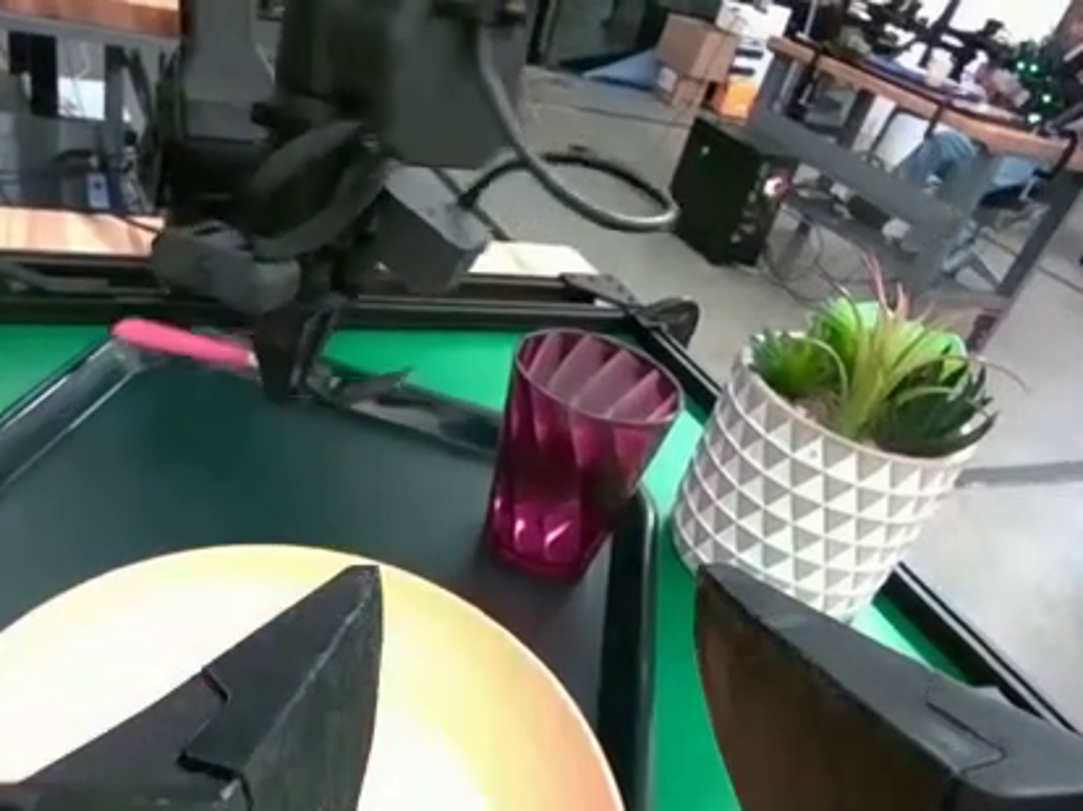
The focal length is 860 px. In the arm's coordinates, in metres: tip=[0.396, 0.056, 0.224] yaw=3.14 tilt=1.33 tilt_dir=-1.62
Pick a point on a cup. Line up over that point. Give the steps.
Cup: pixel (568, 451)
Where the gripper would land: below the image
Offset right in the image: about 0.065 m
Offset up in the image: about 0.266 m
Image right, in the arm's axes = (cos(yaw), sin(yaw)) = (cos(3.14), sin(3.14)) = (-1.000, 0.002)
Image up, in the arm's axes = (-sin(yaw), cos(yaw)) = (-0.002, -1.000)
Move = offset right * image right + offset up * image up = 0.065 * (-1.000, 0.002) + 0.266 * (-0.002, -1.000) = (-0.066, -0.266) m
Goal = tip + move = (0.396, 0.056) + (-0.066, -0.266) = (0.330, -0.210) m
Distance to move = sqrt((-0.066)^2 + (-0.266)^2) = 0.274 m
Lined up to begin with (within 0.02 m)? 0.274 >= 0.02, so no
